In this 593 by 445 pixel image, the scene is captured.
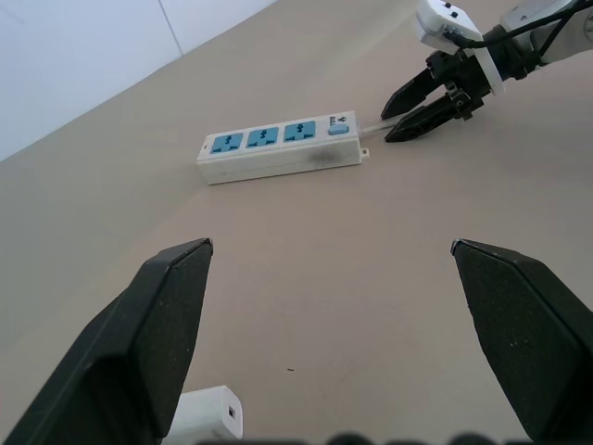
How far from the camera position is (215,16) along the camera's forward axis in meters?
0.776

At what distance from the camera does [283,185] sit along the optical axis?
1.229 feet

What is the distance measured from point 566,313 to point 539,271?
0.012 m

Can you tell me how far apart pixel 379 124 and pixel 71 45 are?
0.524 m

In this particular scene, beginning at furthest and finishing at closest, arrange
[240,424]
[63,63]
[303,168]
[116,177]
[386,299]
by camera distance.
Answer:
1. [63,63]
2. [116,177]
3. [303,168]
4. [386,299]
5. [240,424]

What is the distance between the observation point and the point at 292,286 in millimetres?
284

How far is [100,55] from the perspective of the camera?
62.6 cm

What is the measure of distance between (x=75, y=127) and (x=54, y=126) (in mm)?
41

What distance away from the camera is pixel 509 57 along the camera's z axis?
32.5 cm

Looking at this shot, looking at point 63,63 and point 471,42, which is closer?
point 471,42

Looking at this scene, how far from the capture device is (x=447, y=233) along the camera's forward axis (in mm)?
290

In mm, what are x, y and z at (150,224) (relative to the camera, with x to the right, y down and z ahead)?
(-149, 1, 375)

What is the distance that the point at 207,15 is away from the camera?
29.95 inches

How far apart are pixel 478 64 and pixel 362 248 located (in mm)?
199

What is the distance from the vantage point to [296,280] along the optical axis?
287 millimetres

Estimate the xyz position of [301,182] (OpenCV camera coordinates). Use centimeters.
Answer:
(0.5, -4.2, 37.3)

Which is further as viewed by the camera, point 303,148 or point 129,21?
point 129,21

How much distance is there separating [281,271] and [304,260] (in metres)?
0.021

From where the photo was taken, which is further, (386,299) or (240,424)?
(386,299)

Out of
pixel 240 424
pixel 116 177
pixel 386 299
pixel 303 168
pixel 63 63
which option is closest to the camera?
pixel 240 424

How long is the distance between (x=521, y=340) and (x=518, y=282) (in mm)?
12

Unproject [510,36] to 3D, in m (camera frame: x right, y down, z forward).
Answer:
(0.186, -0.163, 0.315)

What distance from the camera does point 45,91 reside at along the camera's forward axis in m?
0.582
